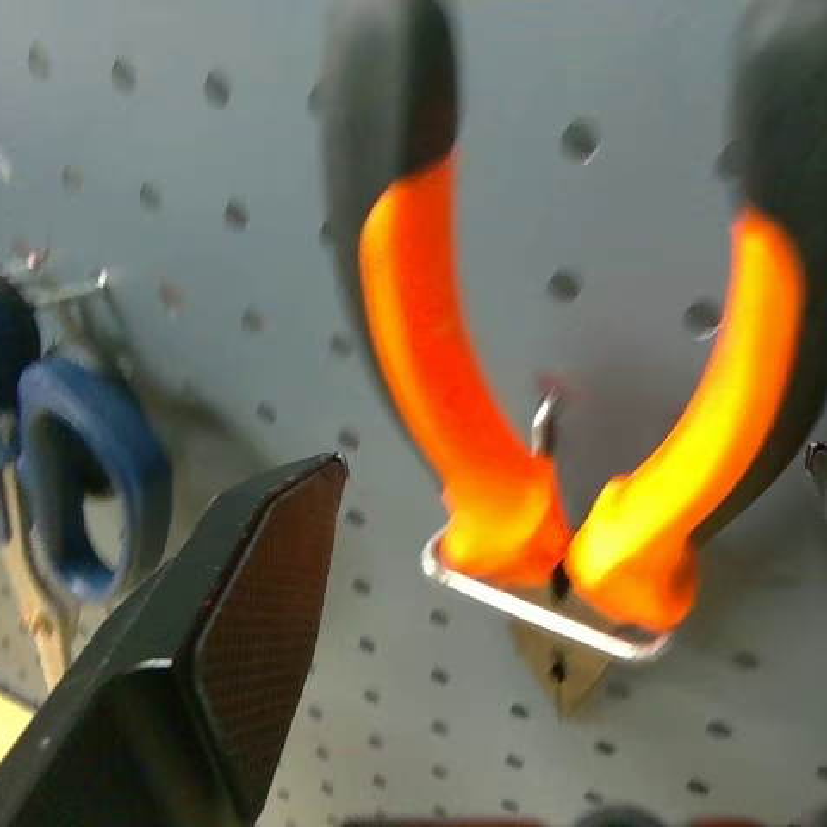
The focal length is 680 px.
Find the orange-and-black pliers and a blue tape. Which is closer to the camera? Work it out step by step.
Orange-and-black pliers: pixel (807, 99), depth: about 5.8 cm
Blue tape: pixel (83, 417), depth: about 16.3 cm
Depths: 5.8 < 16.3
Closer to the camera: orange-and-black pliers
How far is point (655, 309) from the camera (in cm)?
12.1
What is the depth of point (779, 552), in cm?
13.2
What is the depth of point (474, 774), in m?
0.213
